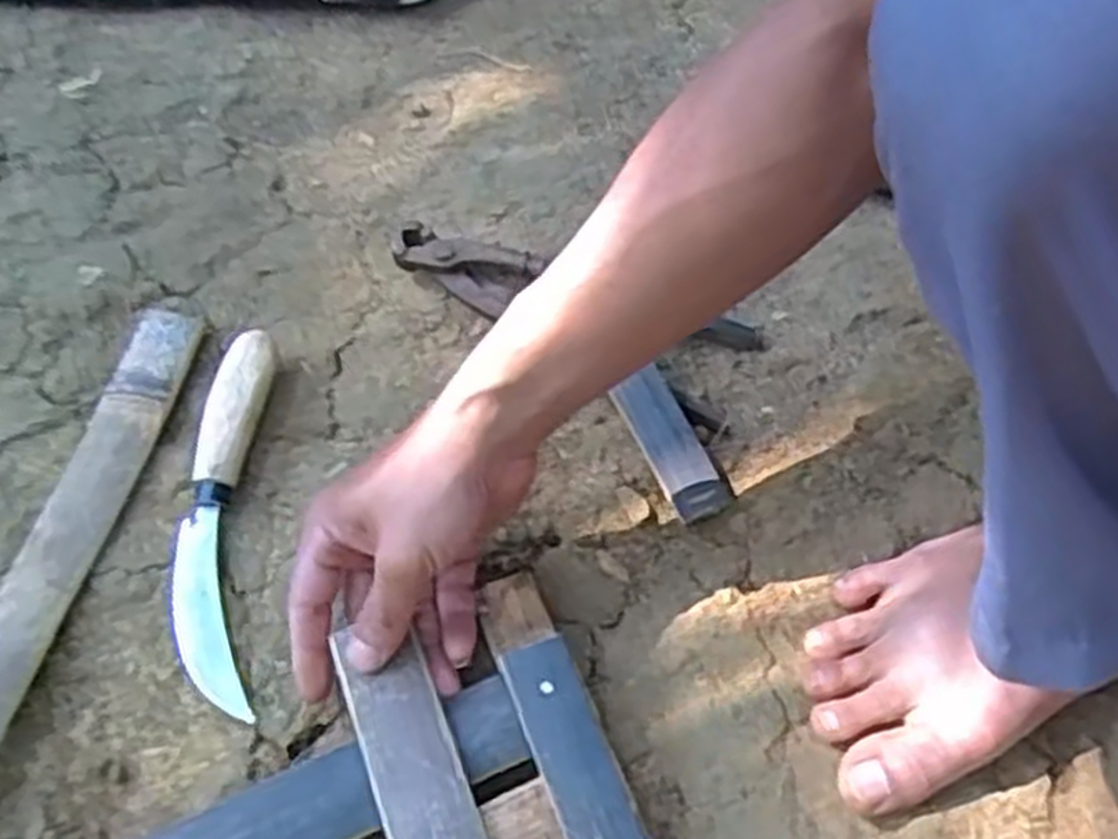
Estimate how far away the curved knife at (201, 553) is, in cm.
53.5
